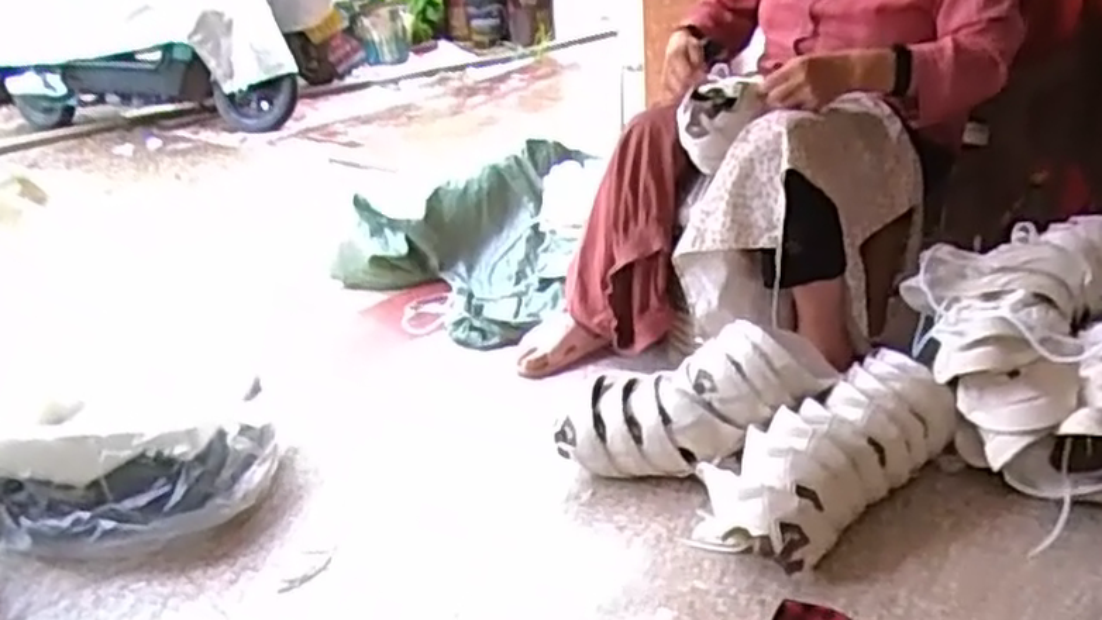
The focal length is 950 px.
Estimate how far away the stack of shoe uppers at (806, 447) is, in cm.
122.3
